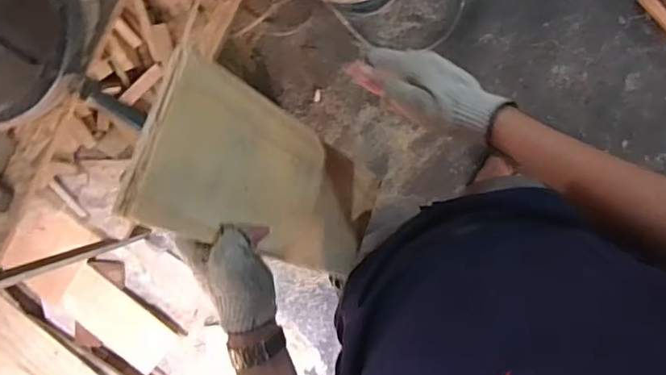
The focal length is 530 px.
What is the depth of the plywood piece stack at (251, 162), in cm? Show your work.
Opposite edges: (126, 169), (356, 247)
Real span ≈ 24.3 cm
Span in the image = √((356 − 126)² + (247 − 169)²) = 243 px
Depth = focal length × real span ÷ span in the image = 530 × 24.3 ÷ 243 = 53.0 cm
